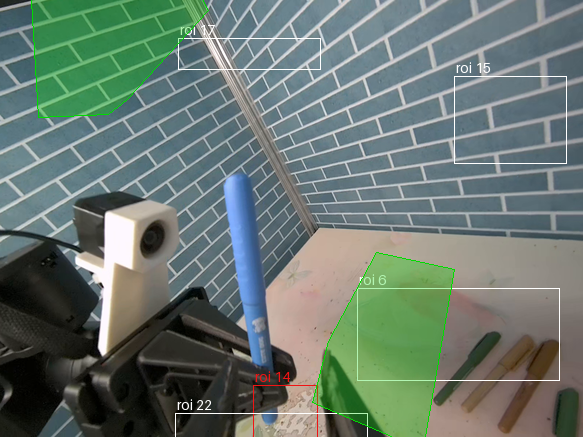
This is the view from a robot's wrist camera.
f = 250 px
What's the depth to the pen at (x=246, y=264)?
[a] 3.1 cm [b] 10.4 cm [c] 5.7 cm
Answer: b
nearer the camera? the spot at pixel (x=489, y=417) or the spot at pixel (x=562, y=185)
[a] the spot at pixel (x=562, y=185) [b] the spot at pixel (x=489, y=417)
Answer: b
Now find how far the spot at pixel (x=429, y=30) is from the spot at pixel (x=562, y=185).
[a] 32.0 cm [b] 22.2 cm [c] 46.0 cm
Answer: a
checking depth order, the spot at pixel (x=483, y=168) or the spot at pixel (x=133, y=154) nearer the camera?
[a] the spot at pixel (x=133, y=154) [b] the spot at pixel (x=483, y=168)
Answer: b
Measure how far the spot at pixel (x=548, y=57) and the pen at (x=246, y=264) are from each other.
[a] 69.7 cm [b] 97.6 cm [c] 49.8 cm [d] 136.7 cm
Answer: c
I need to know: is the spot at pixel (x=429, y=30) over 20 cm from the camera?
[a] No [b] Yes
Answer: b
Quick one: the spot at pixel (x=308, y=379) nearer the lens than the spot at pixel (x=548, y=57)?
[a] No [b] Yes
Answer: a
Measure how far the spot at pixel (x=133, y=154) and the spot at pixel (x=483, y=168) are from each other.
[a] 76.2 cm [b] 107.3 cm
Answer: a
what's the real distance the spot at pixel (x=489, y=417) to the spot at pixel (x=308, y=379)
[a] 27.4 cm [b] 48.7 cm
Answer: a
